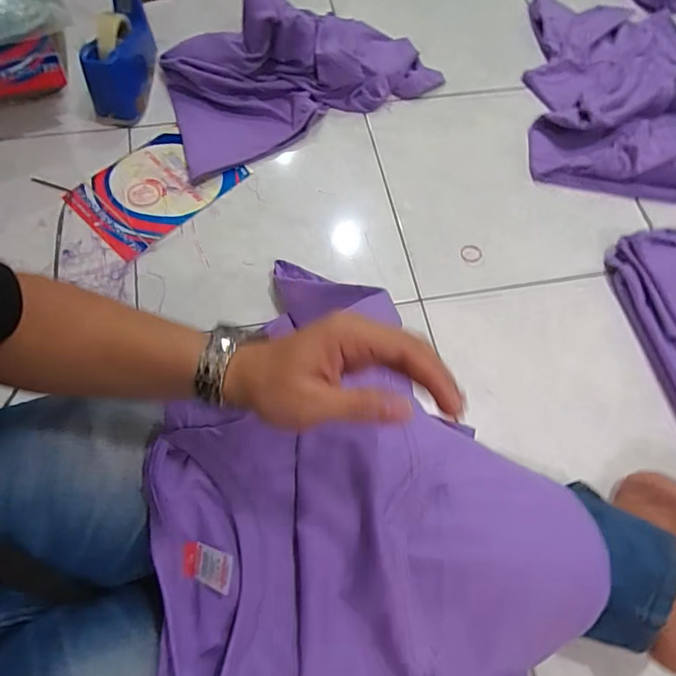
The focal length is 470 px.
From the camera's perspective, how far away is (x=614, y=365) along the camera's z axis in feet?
2.145

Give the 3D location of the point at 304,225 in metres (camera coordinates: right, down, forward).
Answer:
(-0.052, -0.169, 0.714)

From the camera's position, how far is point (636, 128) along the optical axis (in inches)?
30.47

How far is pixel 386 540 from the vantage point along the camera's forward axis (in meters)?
0.376

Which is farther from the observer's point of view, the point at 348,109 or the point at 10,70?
the point at 348,109

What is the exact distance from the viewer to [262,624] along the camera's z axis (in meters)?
0.355

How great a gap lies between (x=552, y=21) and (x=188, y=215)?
747 millimetres

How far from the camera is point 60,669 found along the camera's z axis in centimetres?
34.1

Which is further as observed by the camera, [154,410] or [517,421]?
[517,421]

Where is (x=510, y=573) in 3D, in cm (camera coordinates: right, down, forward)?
(15.3, 21.0, 41.3)

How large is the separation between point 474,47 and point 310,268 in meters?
0.660

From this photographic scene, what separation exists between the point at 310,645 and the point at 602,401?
0.484 meters

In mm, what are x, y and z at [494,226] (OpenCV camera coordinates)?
(242, -172, 746)

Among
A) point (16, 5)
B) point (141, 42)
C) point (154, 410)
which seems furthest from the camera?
point (141, 42)

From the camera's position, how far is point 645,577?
0.422m

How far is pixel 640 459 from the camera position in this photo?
0.593 m

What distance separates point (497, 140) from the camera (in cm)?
82.5

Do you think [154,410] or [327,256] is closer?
[154,410]

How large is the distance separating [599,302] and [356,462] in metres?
0.503

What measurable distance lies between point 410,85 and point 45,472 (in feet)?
2.632

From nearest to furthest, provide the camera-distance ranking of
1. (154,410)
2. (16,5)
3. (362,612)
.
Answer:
(362,612)
(154,410)
(16,5)

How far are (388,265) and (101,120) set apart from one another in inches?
20.24

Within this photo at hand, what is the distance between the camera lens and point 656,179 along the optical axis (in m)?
0.757
